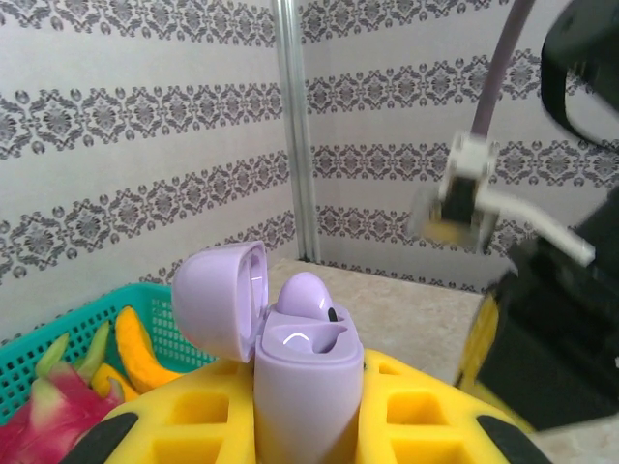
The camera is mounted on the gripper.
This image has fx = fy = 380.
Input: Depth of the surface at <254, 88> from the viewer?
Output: about 72.4 cm
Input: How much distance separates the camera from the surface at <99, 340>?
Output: about 44.6 cm
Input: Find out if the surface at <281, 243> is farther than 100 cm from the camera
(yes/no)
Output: no
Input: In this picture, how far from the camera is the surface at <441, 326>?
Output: about 55.6 cm
